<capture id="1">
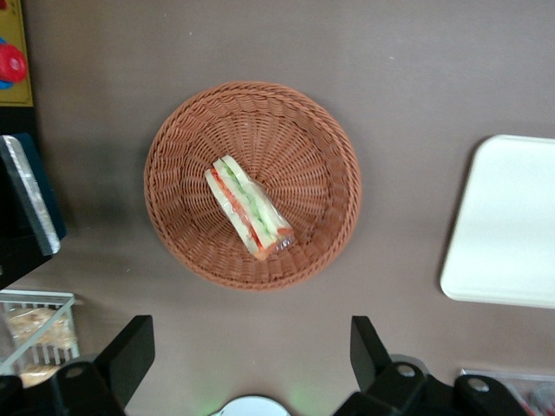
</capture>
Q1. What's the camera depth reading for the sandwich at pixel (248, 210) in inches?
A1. The picture puts the sandwich at pixel (248, 210) at a depth of 16.5 in.

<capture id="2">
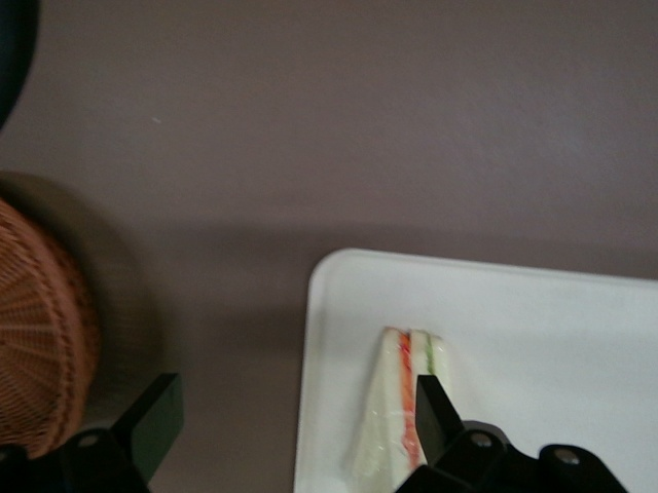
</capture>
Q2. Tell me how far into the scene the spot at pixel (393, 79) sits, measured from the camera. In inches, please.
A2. From the viewpoint of this photo, the spot at pixel (393, 79) is 11.4 in away.

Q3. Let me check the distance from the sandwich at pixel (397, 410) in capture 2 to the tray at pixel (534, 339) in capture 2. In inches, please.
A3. The distance from the sandwich at pixel (397, 410) in capture 2 to the tray at pixel (534, 339) in capture 2 is 4.7 in.

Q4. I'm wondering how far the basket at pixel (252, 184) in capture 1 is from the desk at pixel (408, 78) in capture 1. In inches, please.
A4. The distance separating the desk at pixel (408, 78) in capture 1 and the basket at pixel (252, 184) in capture 1 is roughly 9.9 in.

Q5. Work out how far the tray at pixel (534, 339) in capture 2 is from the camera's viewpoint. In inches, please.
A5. Relative to the camera, the tray at pixel (534, 339) in capture 2 sits at a depth of 12.0 in.

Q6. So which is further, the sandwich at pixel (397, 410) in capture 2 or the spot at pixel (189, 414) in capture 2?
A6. Comparing the sandwich at pixel (397, 410) in capture 2 with the spot at pixel (189, 414) in capture 2, the object at greater depth is the spot at pixel (189, 414) in capture 2.

